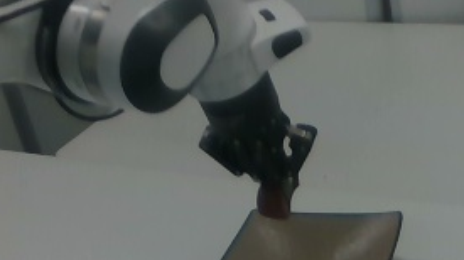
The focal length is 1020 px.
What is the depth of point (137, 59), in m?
0.823
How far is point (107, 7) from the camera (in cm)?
83.9
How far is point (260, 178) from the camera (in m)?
1.093
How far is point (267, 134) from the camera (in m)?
1.027
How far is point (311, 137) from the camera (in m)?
1.028
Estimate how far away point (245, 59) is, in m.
0.938
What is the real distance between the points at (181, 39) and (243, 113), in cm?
15.4
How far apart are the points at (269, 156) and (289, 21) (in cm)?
14.9
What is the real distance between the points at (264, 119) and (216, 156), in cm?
10.1
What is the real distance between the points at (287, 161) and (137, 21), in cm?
29.1
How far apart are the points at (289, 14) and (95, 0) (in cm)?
19.7
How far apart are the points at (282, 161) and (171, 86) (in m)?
0.250
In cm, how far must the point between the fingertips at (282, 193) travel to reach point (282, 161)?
5.2
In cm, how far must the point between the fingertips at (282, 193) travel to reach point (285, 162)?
5.6
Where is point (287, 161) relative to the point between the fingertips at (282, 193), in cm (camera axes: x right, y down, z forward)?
0.6, -3.1, -4.8
